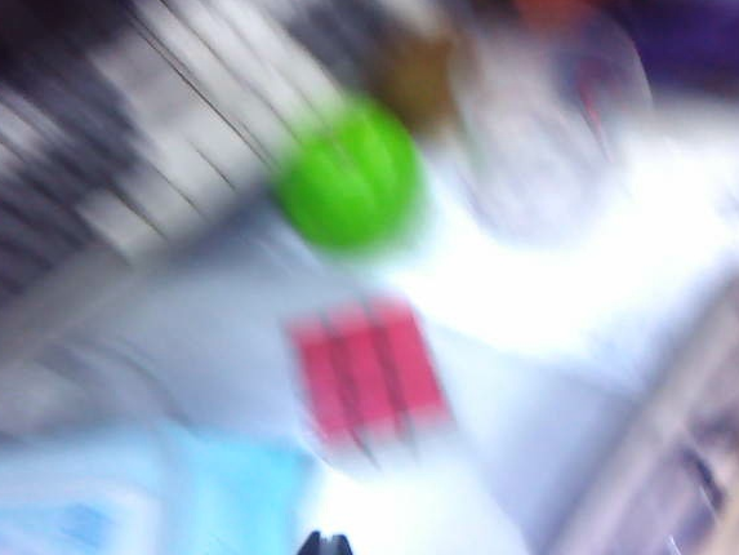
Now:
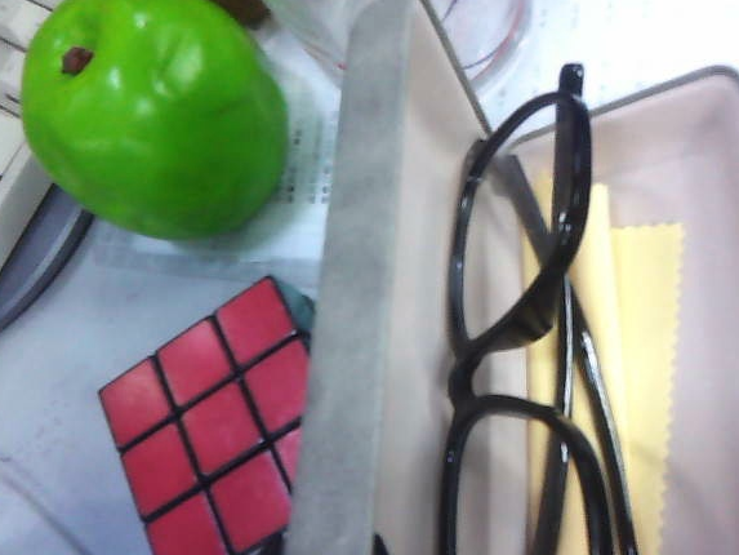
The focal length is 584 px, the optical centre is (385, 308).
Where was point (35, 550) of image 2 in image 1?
[146, 415]
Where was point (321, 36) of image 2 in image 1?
[466, 179]
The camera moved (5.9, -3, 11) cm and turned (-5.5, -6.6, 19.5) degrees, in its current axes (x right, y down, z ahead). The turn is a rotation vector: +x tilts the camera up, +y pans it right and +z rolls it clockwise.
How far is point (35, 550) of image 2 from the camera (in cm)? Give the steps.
Match in image 1: (146, 415)
Lens distortion: small
Corrected for the turn = (146, 415) rotated by (5.5, 6.6, -19.5) degrees = (261, 415)
Parallax in x = 261 − 35 = 226 px
Pixels from centre = 261 − 385 = -124 px
Depth = (focal length × move right − pixels from centre × move ahead) / parallax = (584 × 5.9 − (-124) × 11) / 226 = (3445.6 − (-1364)) / 226 = 4809.6 / 226 = 21.3 cm
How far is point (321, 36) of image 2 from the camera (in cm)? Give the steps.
Match in image 1: (466, 179)
Lens distortion: small
Corrected for the turn = (466, 179) rotated by (5.5, 6.6, -19.5) degrees = (478, 84)
Parallax in x = 478 − 321 = 157 px
Pixels from centre = 478 − 385 = 93 px
Depth = (focal length × move right − pixels from centre × move ahead) / parallax = (584 × 5.9 − 93 × 11) / 157 = (3445.6 − 1023) / 157 = 2422.6 / 157 = 15.4 cm
